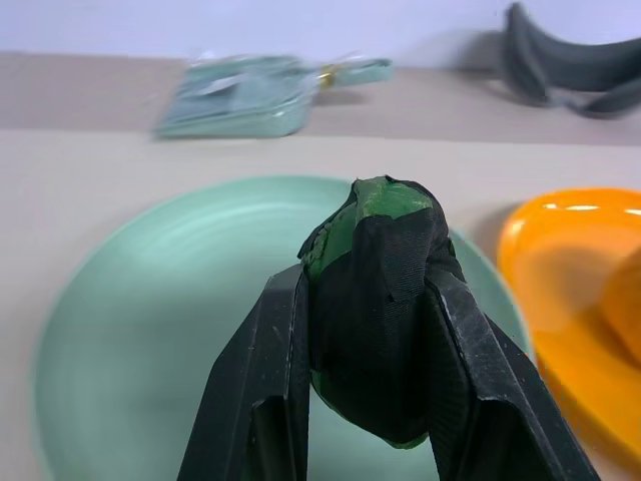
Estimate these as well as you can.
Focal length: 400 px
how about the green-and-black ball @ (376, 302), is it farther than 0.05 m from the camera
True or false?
True.
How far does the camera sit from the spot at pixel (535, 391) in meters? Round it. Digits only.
0.06
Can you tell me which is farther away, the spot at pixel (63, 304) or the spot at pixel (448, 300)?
spot at pixel (63, 304)
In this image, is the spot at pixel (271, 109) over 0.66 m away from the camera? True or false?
False.
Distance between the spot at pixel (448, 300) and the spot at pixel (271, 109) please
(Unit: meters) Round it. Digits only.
0.30
